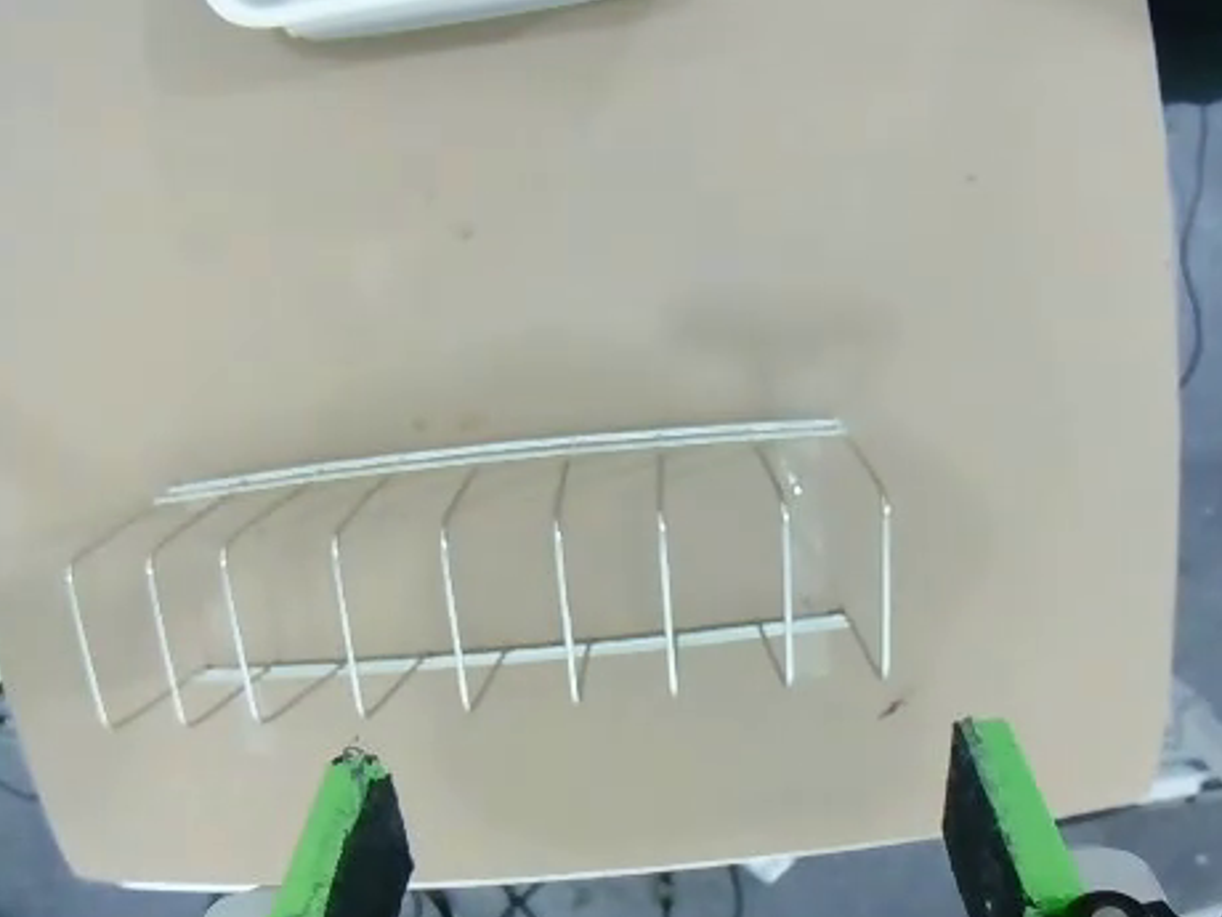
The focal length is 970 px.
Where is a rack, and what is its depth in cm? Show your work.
Position in the image: (798, 458)
Opposite edges: (470, 445), (488, 684)
Size in pixels = sqrt((488 - 470)^2 + (684 - 445)^2) = 240 px
Physical size ≈ 10.6 cm
Distance from the camera = focal length * physical size / size in pixels = 970 * 10.6 / 240 = 42.8 cm
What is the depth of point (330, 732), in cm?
42.7
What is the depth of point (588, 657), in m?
0.42
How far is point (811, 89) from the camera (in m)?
0.36
